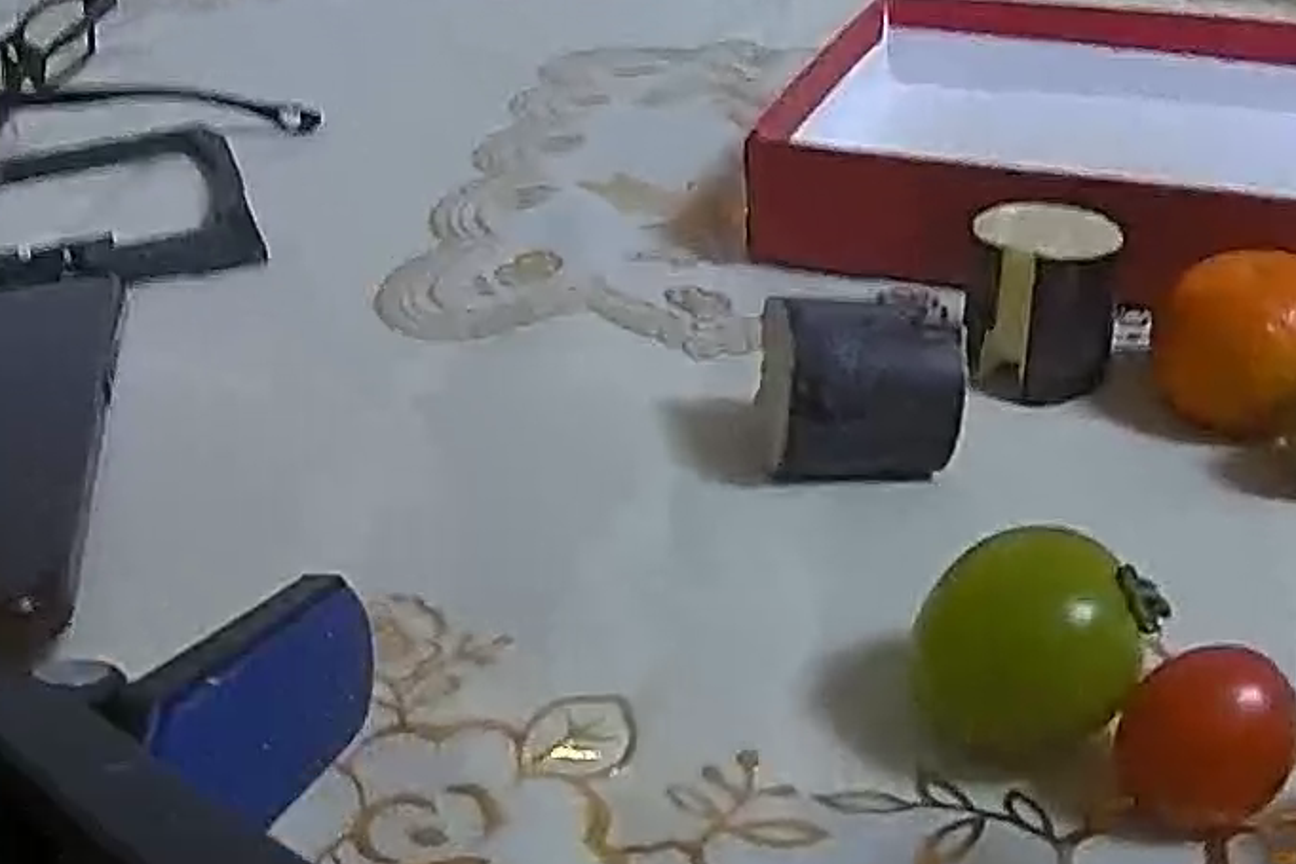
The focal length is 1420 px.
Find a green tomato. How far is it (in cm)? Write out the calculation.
Pixel: (1032, 633)
Endpoints: (977, 749), (1084, 535)
Span in pixels = √((1084 - 977)² + (749 - 535)²) = 239 px
Actual span ≈ 3.4 cm
Distance from the camera = focal length · actual span / span in pixels = 1420 · 3.4 / 239 = 20.2 cm
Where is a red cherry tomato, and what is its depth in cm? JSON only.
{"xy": [1213, 726], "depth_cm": 17.7}
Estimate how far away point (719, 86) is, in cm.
51.8
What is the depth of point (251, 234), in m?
0.367
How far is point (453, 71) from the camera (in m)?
0.538
